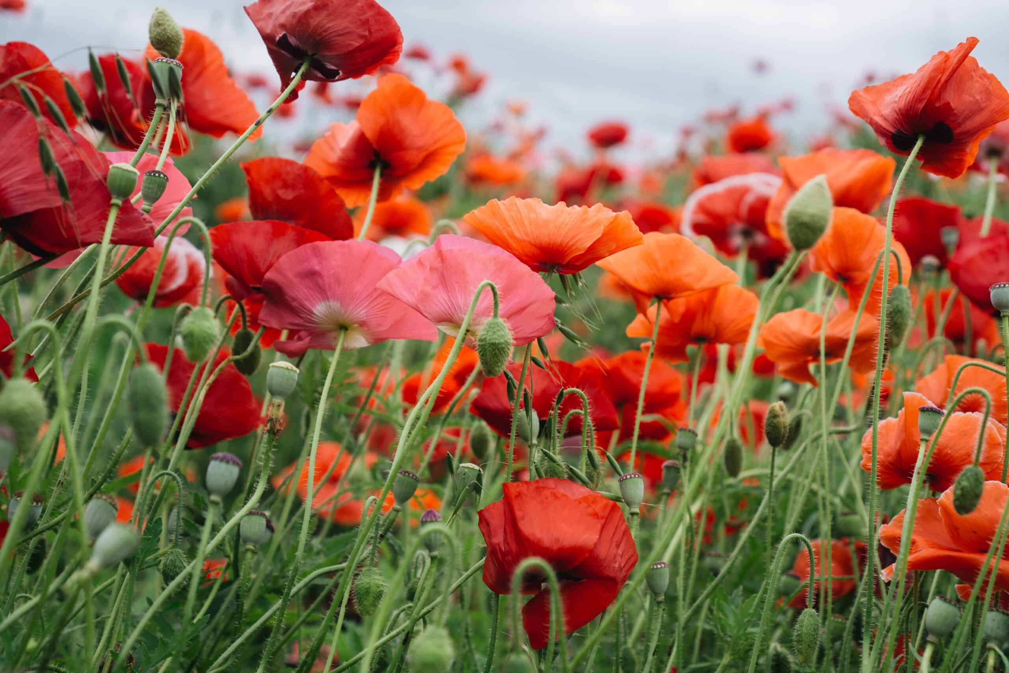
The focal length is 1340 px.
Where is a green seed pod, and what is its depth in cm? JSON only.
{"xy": [147, 405], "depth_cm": 37.0}
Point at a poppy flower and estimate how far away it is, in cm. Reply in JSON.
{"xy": [458, 287], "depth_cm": 46.6}
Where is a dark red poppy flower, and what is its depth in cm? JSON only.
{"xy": [563, 546], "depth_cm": 43.6}
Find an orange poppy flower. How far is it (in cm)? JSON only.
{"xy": [554, 233], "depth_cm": 48.7}
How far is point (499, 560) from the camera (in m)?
0.44
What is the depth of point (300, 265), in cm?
48.1
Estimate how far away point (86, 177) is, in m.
0.43
